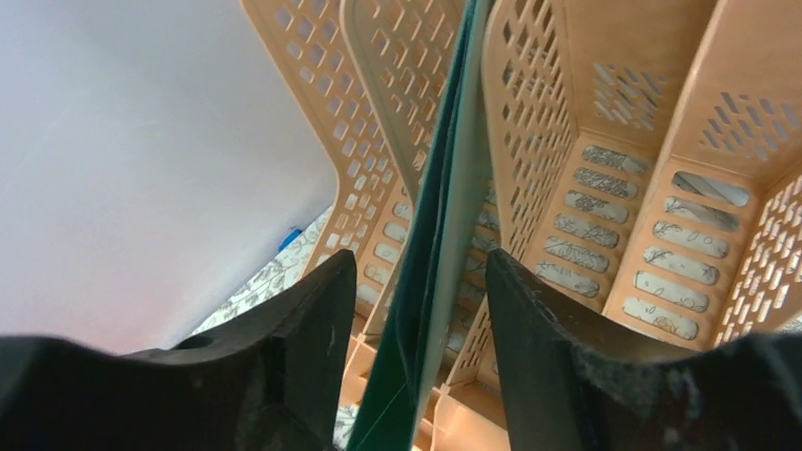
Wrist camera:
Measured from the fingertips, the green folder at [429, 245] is 0.9 cm away.
